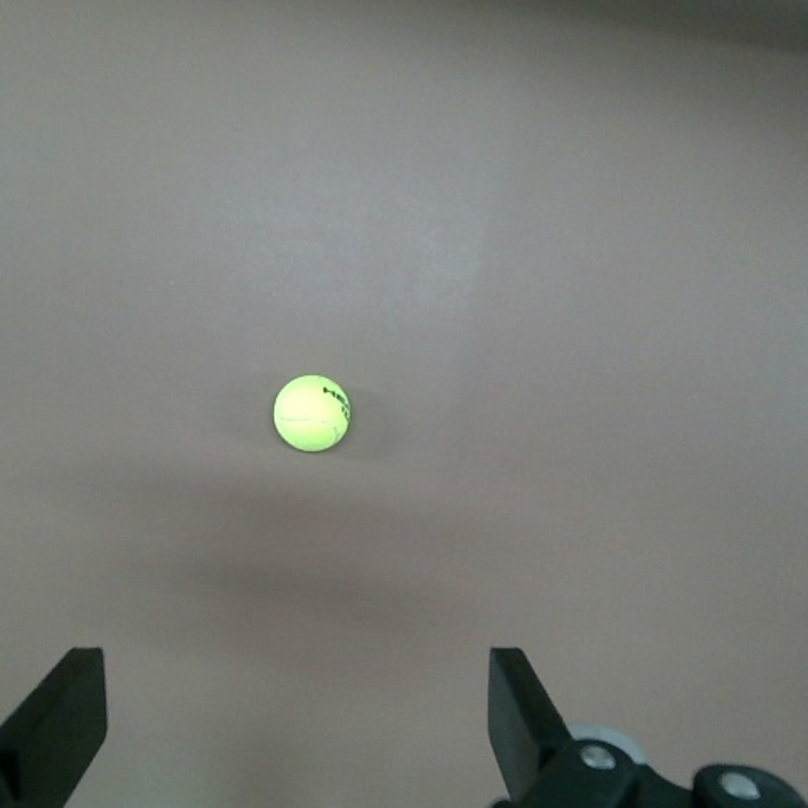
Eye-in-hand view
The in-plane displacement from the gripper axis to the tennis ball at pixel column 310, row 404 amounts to 1.5 cm to the left and 3.4 cm up.
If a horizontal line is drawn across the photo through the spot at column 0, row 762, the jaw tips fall above it.
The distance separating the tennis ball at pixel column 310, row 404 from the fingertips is 38.7 cm.
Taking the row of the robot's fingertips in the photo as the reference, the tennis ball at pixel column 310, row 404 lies above it.
